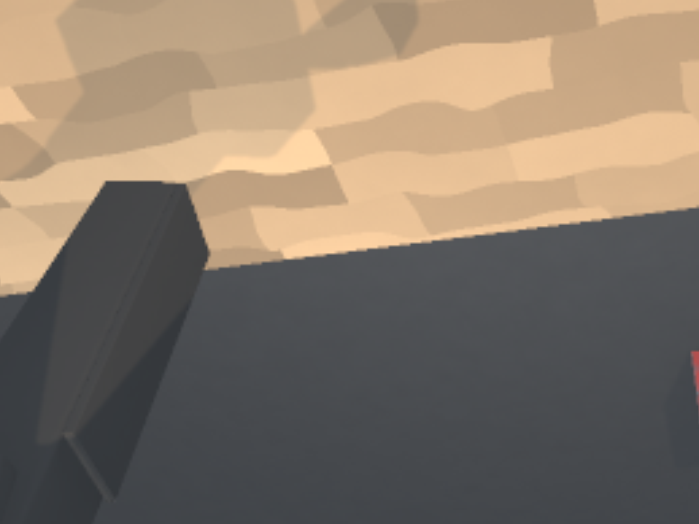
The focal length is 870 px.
| depth excess of the surface at (141, 501) over the surface at (651, 120) | 2.187 m |
| nearer of the surface at (441, 257) and the surface at (605, 6) | the surface at (605, 6) |
| est. distance the surface at (441, 257) to the surface at (651, 120) | 1.242 m |
| viewer distance to the surface at (238, 120) | 0.445 m |
| direct distance the surface at (238, 120)–the surface at (605, 6) | 0.191 m |
